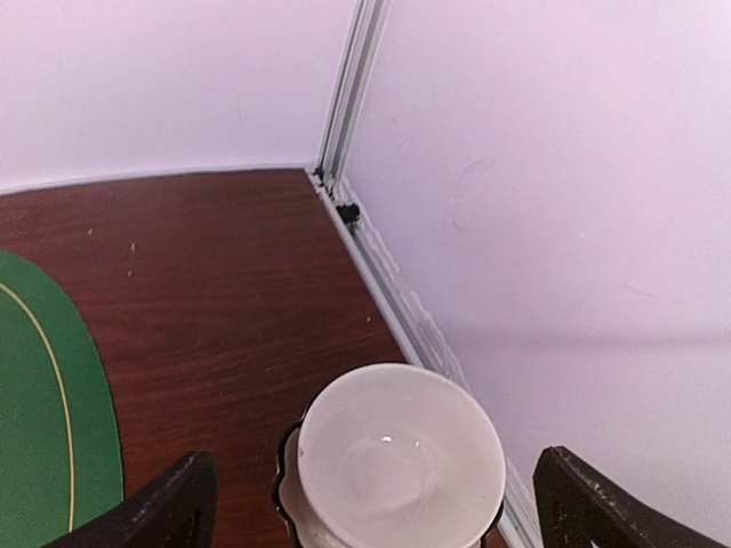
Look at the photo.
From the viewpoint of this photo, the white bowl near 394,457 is 23.1cm away.
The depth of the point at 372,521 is 20.3cm.
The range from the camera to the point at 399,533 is 18.3cm.
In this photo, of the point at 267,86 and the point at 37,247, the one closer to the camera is the point at 37,247.
